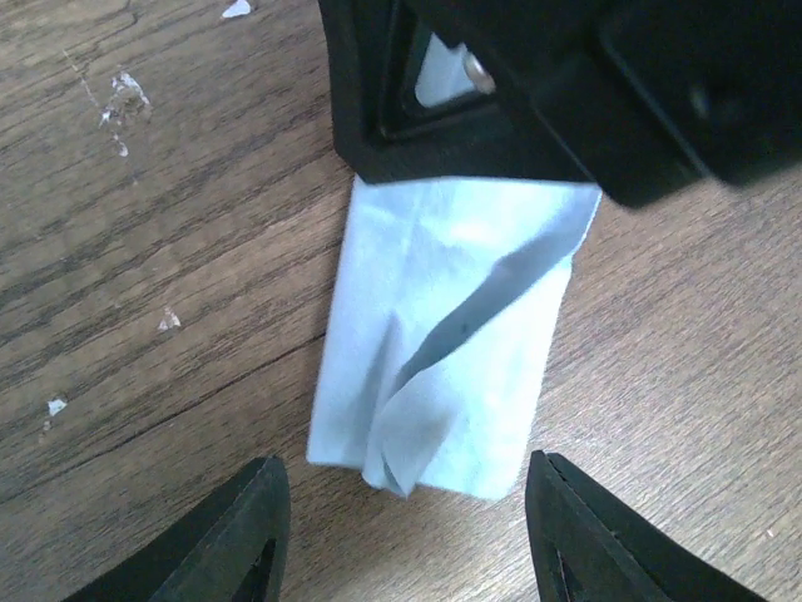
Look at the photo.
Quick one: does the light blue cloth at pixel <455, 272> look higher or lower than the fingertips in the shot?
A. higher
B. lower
A. higher
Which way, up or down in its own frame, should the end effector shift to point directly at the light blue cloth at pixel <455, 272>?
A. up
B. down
A. up
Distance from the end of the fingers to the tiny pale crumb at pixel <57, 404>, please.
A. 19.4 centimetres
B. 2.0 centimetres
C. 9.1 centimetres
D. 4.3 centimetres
C. 9.1 centimetres
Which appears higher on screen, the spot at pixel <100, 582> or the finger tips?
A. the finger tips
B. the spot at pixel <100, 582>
A. the finger tips
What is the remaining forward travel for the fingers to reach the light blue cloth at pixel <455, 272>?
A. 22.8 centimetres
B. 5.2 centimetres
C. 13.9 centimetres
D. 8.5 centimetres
B. 5.2 centimetres
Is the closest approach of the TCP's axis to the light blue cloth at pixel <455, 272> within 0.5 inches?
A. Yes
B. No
B. No
